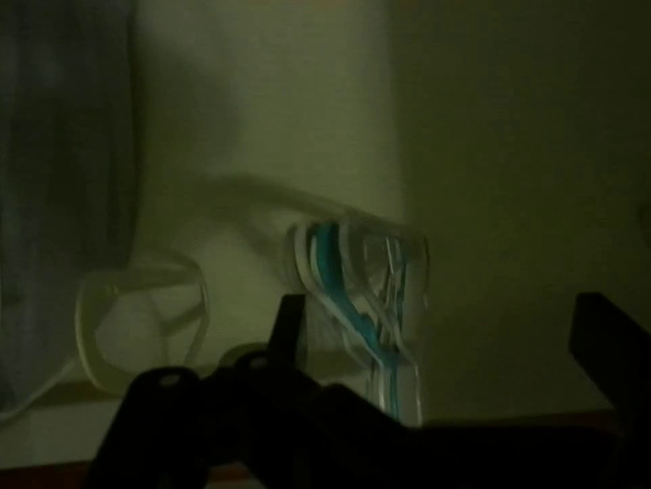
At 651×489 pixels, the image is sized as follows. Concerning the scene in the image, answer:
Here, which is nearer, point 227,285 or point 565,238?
point 565,238

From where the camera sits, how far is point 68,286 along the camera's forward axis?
0.616 m

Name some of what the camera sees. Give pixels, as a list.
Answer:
- teal hanger (331, 265)
- separate pale hanger (89, 339)

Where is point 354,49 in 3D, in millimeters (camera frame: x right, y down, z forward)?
(43, -277, 709)

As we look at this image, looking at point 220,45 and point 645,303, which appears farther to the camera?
point 220,45

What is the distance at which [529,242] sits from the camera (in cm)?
67.9

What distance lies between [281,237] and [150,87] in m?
0.288

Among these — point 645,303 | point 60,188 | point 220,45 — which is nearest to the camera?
point 60,188

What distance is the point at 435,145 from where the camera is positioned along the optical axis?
69.7 cm

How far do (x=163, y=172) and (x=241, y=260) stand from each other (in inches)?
6.75

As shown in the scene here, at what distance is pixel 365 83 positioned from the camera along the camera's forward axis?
0.708 metres

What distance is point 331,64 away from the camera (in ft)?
2.338

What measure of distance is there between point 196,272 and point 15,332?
0.249 metres

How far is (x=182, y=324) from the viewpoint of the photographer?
0.752 metres

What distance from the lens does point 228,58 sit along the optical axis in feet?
2.386

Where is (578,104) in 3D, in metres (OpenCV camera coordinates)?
(0.345, -0.191, 0.666)

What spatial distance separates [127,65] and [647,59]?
2.357ft

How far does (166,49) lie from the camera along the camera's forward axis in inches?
28.92
